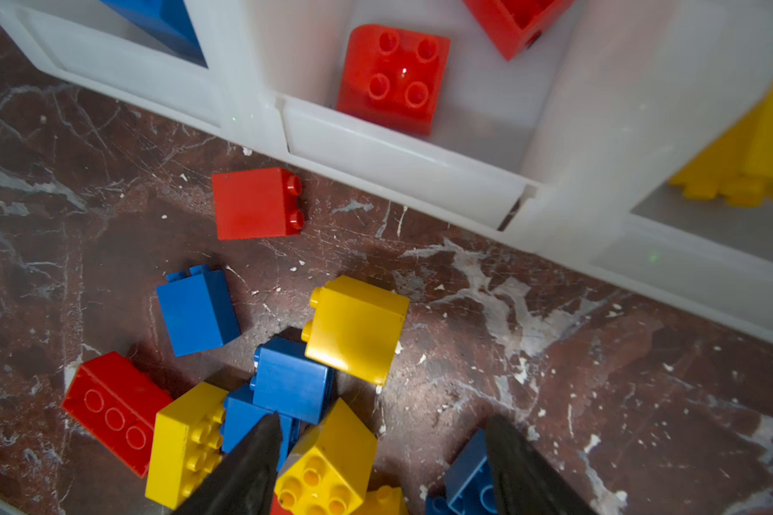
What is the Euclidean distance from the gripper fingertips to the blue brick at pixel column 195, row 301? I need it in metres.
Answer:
I estimate 0.121 metres.
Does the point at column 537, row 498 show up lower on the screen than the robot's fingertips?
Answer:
Yes.
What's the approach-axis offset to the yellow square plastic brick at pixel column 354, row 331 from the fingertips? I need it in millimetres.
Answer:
40 millimetres from the fingertips.
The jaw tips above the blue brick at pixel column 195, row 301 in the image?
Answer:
No.
